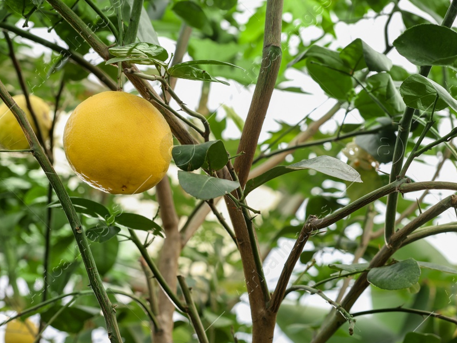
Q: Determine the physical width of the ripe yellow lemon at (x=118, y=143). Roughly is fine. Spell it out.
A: Three inches
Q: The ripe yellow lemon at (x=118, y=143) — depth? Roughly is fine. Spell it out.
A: Twenty inches
